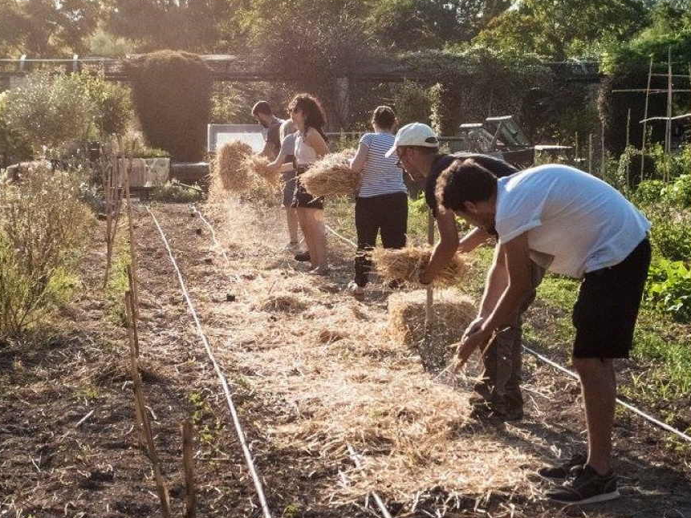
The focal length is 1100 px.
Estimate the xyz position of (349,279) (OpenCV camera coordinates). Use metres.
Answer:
(0.04, 0.18, 9.56)

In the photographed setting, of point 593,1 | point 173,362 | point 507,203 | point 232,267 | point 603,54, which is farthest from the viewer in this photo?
point 593,1

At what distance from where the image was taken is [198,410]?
18.3 ft

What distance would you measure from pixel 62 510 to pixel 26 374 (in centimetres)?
218

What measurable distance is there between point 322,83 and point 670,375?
22157 millimetres

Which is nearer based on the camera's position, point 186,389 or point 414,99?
point 186,389

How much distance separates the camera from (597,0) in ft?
104

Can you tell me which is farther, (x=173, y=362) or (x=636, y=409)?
(x=173, y=362)

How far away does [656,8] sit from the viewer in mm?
32446

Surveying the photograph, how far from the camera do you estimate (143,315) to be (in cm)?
801

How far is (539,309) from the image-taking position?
7971 millimetres

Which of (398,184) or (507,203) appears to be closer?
(507,203)

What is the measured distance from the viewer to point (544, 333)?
715 cm

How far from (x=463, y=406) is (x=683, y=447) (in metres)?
1.09

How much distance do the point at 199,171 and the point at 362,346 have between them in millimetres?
14674

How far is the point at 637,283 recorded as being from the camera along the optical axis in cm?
408

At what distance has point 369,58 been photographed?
1075 inches

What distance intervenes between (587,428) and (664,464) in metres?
0.48

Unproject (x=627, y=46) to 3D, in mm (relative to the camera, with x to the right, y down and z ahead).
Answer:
(5401, -4086, 20953)

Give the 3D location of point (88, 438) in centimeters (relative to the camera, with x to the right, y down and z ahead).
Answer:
(-118, 83, 511)

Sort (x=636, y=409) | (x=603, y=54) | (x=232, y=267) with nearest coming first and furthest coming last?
(x=636, y=409) < (x=232, y=267) < (x=603, y=54)

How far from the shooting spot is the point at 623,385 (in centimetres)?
585

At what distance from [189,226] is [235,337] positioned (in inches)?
285
